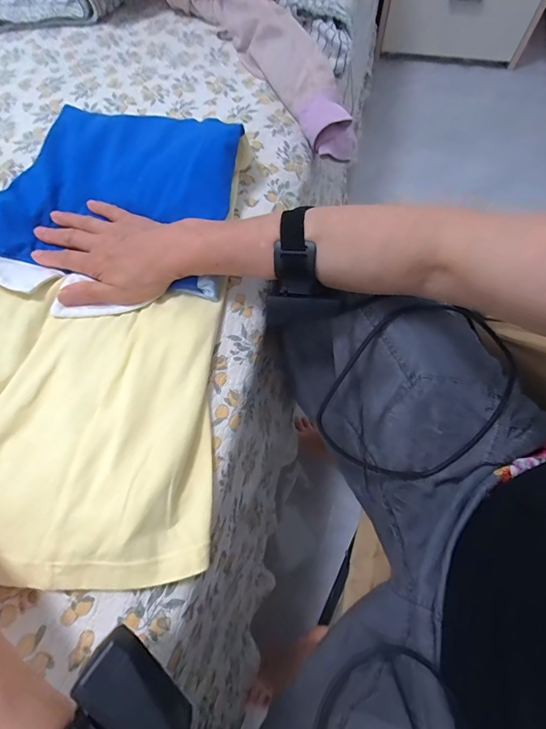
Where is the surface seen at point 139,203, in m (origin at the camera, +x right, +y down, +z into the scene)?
(-0.140, -0.170, 0.367)

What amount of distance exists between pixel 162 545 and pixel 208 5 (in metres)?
0.70

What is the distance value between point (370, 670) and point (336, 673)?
0.04 meters

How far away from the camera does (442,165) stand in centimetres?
125.7

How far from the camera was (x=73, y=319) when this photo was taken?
1.134 ft

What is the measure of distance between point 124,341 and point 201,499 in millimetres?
151

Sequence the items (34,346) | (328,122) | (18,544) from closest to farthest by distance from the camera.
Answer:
1. (18,544)
2. (34,346)
3. (328,122)

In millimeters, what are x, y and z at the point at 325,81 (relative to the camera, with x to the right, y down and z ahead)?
(66, -354, 420)

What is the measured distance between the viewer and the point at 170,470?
29.5 centimetres

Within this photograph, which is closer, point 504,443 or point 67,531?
point 67,531

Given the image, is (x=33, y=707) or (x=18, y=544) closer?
(x=33, y=707)

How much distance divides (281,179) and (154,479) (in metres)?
0.35

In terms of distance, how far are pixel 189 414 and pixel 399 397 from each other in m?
0.21

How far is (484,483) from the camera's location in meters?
0.36

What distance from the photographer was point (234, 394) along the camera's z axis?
1.125ft

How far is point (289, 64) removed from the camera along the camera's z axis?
1.404 ft

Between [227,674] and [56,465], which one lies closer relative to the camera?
[56,465]

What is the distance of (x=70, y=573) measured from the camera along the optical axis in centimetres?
27.3

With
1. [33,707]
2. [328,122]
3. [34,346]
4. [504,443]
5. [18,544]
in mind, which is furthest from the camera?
[328,122]

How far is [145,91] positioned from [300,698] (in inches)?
28.72

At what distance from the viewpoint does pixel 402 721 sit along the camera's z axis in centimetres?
34.1

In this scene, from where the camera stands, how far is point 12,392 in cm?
31.0

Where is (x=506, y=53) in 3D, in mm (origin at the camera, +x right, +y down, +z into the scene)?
(758, -1010, 1081)
